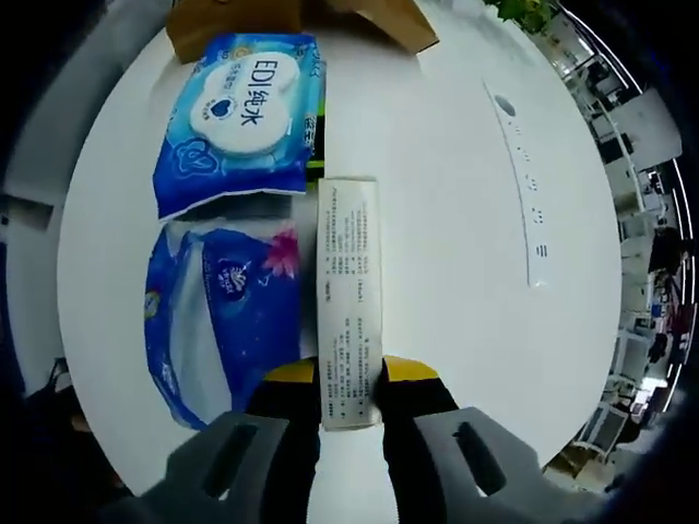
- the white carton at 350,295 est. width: 1.1 inches
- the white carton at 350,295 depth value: 3.8 inches
